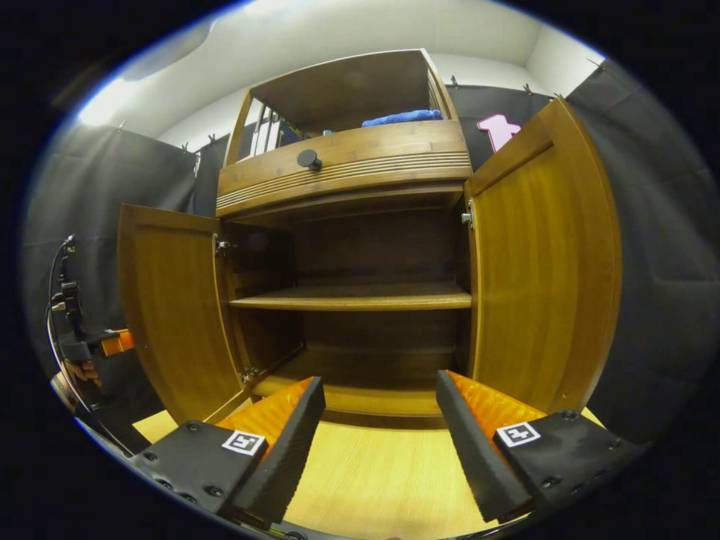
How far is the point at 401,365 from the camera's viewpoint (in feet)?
2.222

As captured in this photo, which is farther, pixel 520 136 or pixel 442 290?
pixel 442 290

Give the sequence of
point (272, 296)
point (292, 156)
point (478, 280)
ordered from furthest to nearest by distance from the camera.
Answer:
point (272, 296)
point (292, 156)
point (478, 280)

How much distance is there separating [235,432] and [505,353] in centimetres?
29.0

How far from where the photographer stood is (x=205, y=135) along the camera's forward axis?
1.230m

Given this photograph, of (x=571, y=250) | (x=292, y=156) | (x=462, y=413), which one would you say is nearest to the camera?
(x=462, y=413)

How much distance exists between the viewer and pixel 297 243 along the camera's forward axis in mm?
860

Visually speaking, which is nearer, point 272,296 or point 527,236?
point 527,236

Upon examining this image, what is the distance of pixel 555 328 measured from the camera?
0.139m

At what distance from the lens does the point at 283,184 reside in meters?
0.463

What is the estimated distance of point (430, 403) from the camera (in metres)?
0.459

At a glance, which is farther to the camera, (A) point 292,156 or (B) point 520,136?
(A) point 292,156

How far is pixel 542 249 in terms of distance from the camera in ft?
0.525

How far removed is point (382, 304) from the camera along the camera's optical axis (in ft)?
1.363

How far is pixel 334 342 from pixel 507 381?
0.704m

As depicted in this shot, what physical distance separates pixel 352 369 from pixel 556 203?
710 millimetres

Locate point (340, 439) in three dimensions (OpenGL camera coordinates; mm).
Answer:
(-55, -462, -447)

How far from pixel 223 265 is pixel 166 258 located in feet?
0.549

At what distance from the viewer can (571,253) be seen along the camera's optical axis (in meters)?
0.117

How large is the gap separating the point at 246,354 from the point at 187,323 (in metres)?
0.213

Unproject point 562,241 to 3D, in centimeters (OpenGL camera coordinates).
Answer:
(14.6, 2.5, -12.9)

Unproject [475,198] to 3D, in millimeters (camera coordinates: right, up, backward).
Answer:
(179, 129, -332)

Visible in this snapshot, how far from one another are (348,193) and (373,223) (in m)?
0.349
